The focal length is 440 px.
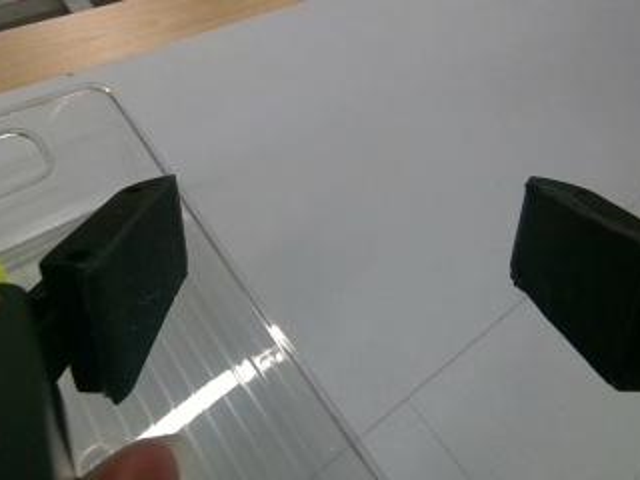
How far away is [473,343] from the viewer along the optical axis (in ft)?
0.753

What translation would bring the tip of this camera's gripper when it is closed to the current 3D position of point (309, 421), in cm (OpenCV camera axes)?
(-1.0, 8.7, 9.0)

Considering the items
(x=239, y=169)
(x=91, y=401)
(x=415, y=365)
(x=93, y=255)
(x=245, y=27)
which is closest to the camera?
(x=93, y=255)

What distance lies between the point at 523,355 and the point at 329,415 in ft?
0.361

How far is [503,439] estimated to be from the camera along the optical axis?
8.11 inches

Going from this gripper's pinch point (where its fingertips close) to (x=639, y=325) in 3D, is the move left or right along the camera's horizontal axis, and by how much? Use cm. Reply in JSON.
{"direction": "right", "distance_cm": 4.8}

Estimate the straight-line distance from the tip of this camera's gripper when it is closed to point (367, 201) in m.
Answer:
0.165

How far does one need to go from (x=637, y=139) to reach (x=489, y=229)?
0.571 ft

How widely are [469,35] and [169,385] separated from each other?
365 mm

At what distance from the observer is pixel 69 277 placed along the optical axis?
6.8cm

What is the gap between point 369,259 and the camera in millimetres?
248

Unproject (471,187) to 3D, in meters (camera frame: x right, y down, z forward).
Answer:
(0.100, -0.035, 0.287)

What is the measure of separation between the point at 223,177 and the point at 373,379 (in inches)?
5.80

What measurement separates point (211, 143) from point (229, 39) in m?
0.112

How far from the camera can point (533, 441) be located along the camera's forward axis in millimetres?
208

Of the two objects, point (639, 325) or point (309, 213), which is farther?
point (309, 213)

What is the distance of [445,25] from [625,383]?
1.241 feet

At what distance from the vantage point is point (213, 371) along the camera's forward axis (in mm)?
204

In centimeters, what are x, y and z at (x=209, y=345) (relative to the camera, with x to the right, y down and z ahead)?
(-5.4, 5.1, 21.1)

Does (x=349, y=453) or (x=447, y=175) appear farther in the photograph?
(x=447, y=175)

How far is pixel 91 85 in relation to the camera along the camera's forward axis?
0.962 feet

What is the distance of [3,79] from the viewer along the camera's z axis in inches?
12.64

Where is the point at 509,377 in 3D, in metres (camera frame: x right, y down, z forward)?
(0.098, 0.071, 0.223)

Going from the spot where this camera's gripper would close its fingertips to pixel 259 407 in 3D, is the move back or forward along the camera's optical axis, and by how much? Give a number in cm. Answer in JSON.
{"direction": "forward", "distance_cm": 9.1}

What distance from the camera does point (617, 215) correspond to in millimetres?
81

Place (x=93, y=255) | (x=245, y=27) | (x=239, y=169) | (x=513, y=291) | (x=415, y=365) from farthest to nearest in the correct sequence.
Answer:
(x=245, y=27)
(x=239, y=169)
(x=513, y=291)
(x=415, y=365)
(x=93, y=255)
